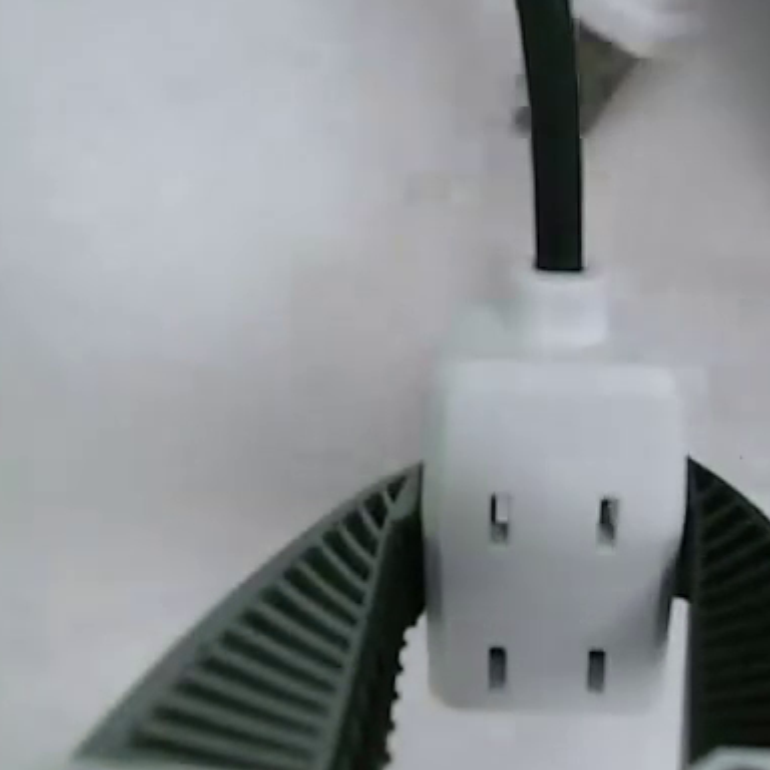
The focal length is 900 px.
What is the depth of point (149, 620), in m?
0.158
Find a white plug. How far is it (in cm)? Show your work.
Location: (552, 486)
Opposite edges: (423, 487), (684, 497)
Apparent size = √((684 − 423)² + (497 − 487)²) = 261 px
True size ≈ 3.0 cm
Depth = focal length × true size ÷ apparent size = 900 × 3.0 ÷ 261 = 10.3 cm
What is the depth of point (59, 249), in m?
0.127
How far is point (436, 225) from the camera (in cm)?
12.6
